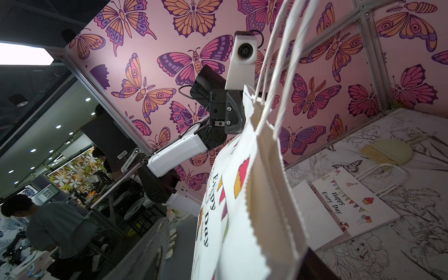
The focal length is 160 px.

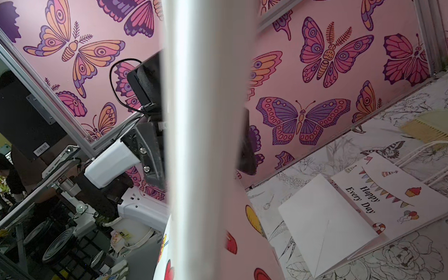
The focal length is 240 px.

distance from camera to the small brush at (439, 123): 0.625 m.
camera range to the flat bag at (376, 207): 0.537 m.
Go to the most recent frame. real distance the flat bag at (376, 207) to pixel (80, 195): 0.623 m.
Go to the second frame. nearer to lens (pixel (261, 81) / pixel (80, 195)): Pixel (80, 195).
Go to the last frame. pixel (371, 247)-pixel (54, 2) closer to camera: Pixel (371, 247).
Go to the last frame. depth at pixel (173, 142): 0.061 m.
